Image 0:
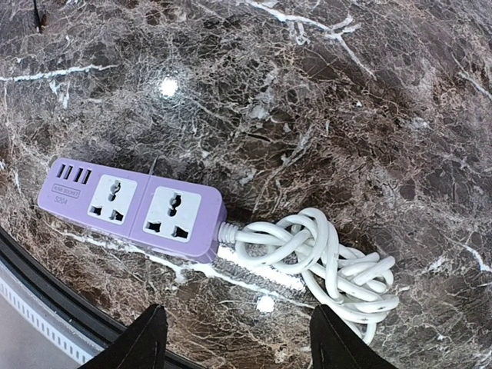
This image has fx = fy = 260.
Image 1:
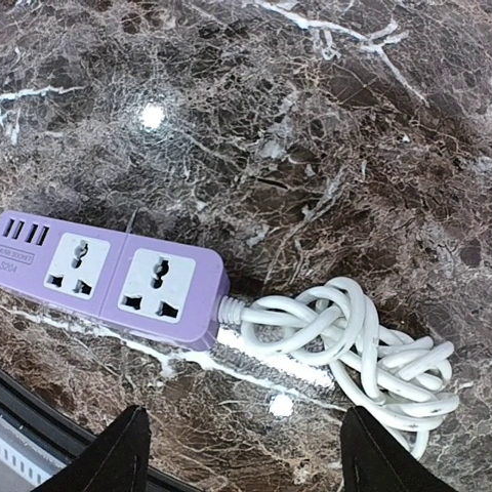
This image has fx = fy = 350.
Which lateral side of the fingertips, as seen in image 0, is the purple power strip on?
left
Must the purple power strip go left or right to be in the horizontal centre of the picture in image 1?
right
